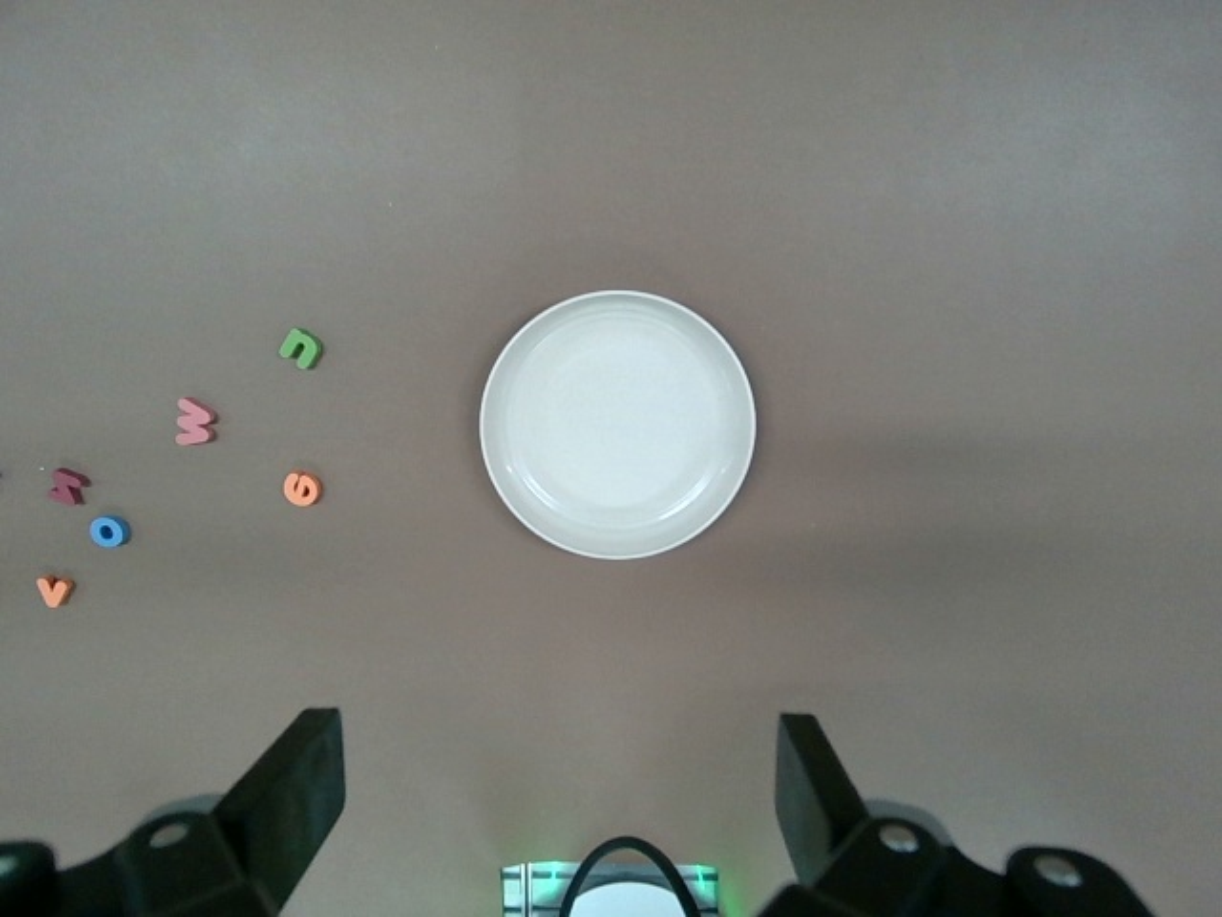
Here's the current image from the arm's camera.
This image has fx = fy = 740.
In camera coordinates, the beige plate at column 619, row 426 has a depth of 554 millimetres.
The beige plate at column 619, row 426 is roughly 200 millimetres across.
